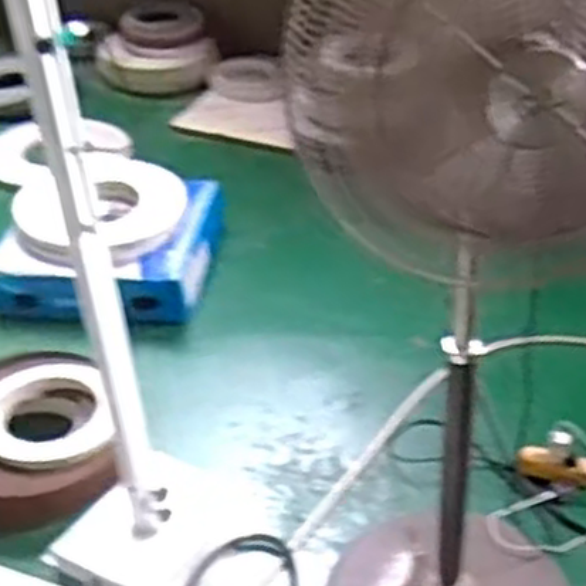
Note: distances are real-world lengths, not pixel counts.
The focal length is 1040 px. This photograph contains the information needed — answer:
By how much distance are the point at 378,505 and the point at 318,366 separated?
1.550 feet

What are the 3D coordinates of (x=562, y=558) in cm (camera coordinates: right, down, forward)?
(50.3, 49.4, 185.8)

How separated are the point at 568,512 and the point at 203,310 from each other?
1007 mm

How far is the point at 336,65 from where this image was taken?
1.093 metres

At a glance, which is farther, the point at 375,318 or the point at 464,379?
the point at 375,318

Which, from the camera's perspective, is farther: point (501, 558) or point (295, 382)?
point (295, 382)

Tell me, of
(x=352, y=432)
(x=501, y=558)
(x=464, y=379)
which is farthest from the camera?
(x=352, y=432)

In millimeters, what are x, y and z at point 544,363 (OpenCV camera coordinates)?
(547, 153, 2219)

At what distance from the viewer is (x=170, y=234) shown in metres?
2.554

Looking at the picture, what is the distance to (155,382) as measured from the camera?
230.2cm

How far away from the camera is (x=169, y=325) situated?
8.037ft

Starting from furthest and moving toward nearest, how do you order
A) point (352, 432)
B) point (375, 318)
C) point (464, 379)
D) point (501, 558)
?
point (375, 318), point (352, 432), point (501, 558), point (464, 379)

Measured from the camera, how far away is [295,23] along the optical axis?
1066mm

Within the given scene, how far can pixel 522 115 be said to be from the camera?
1.059m

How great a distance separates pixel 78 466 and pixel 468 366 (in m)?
0.923

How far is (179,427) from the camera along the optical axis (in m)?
2.198

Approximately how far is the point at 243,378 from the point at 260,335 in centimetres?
16.3

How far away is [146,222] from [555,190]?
1.589 meters

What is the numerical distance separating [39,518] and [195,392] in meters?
0.467

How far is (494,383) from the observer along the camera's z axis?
6.664ft

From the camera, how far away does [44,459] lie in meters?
2.047

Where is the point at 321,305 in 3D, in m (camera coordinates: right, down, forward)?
(0.071, 0.034, 2.523)
